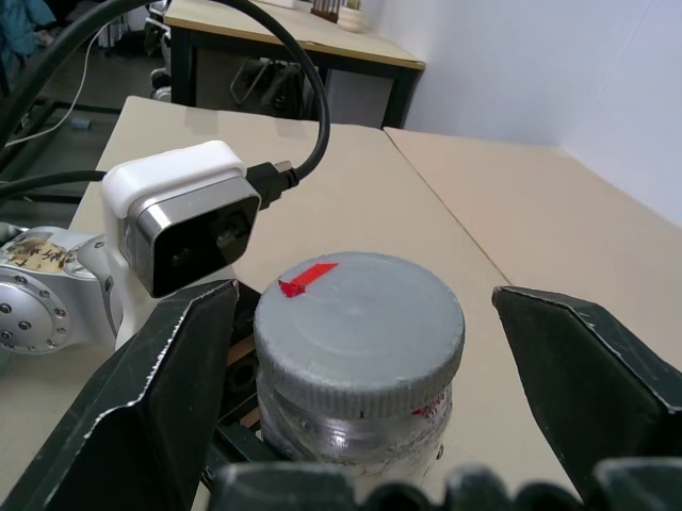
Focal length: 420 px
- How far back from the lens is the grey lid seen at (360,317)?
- Estimated at 93 mm.
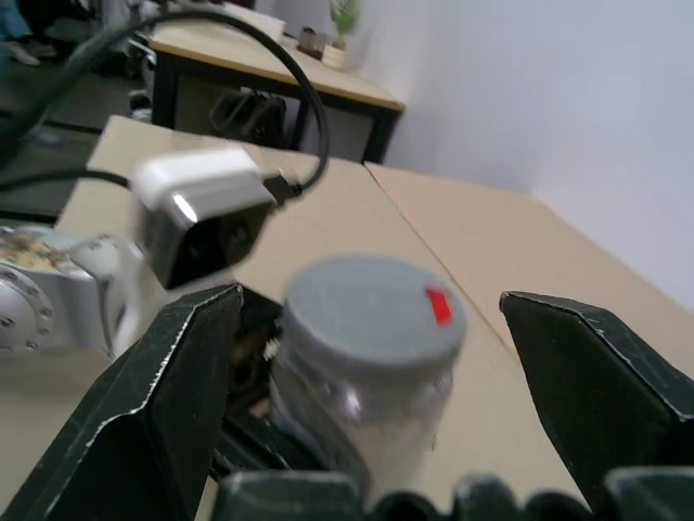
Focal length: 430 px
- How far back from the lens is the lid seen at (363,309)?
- Estimated at 108 mm.
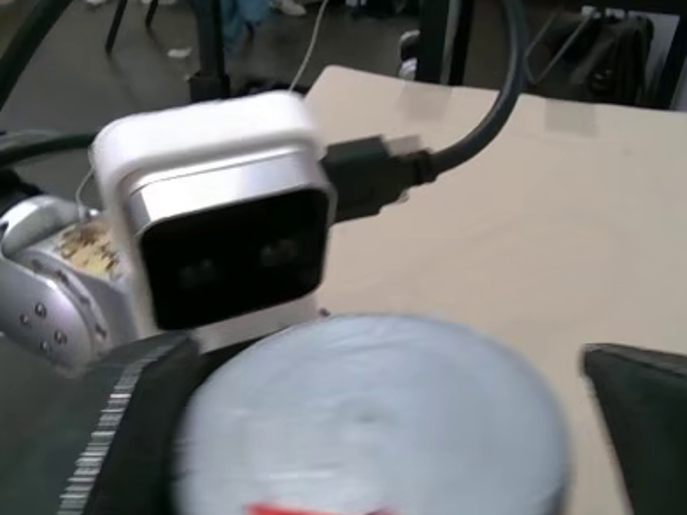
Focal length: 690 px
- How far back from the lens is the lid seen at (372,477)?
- Estimated at 77 mm.
